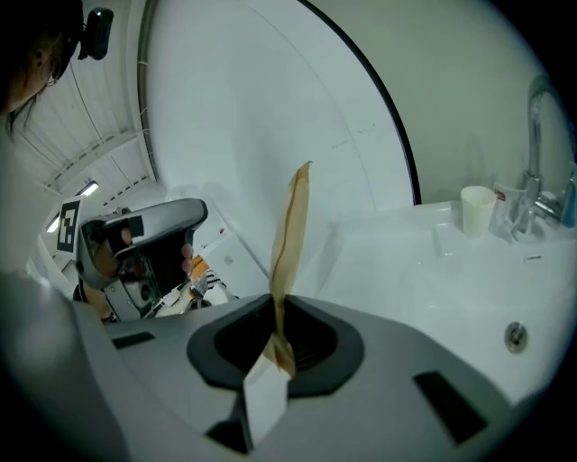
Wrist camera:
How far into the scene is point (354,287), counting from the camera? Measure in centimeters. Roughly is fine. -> About 24cm.
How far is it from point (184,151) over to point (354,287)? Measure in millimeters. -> About 1248mm.
